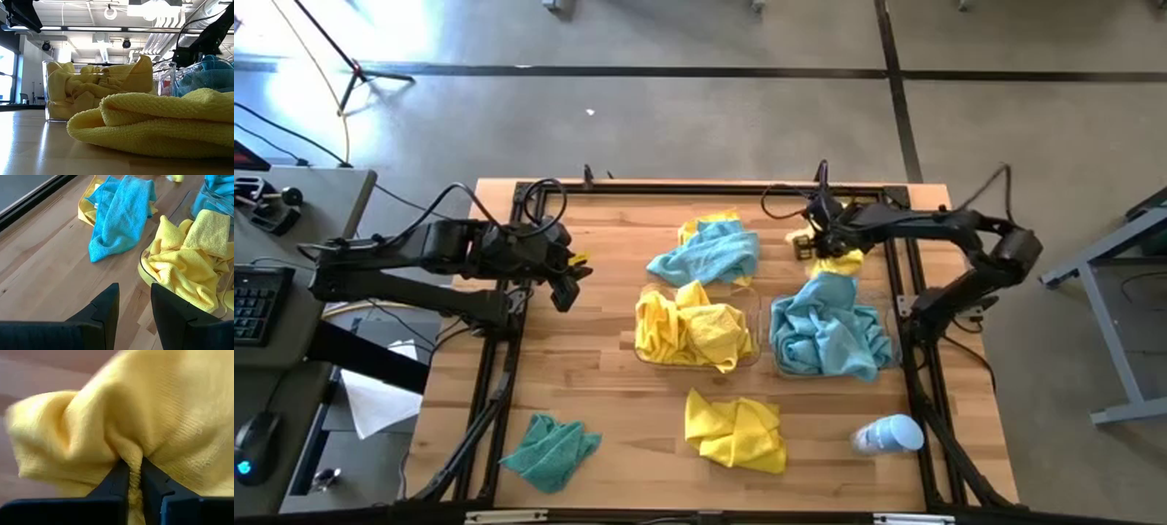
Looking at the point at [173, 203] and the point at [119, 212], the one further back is the point at [173, 203].
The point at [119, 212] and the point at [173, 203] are 20.0 cm apart.
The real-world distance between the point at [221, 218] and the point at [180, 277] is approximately 16.6 cm.
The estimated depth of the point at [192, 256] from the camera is 26.7 cm.
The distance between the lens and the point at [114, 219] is 37.4 cm.
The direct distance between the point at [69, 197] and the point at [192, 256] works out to 34.9 cm.
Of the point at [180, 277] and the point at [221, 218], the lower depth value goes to the point at [180, 277].
